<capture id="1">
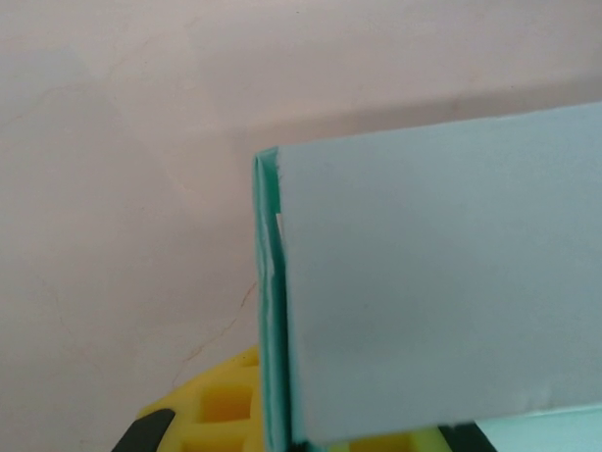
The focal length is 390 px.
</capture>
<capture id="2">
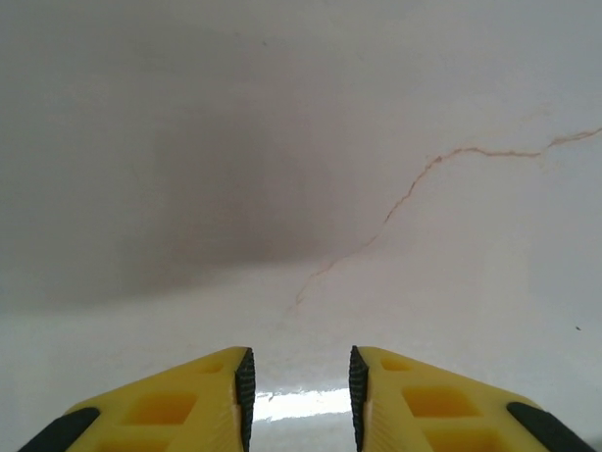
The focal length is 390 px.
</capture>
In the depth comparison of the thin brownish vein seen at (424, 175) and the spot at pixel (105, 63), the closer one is the spot at pixel (105, 63).
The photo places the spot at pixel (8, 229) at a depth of 10 cm.
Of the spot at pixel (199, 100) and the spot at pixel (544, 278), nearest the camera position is the spot at pixel (199, 100).
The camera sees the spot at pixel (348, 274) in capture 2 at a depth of 12 cm.
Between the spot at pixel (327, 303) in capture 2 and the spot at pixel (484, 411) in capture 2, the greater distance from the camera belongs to the spot at pixel (327, 303) in capture 2.
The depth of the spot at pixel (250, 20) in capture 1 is 21 cm.
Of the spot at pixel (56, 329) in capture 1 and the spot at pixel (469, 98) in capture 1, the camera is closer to the spot at pixel (56, 329) in capture 1.
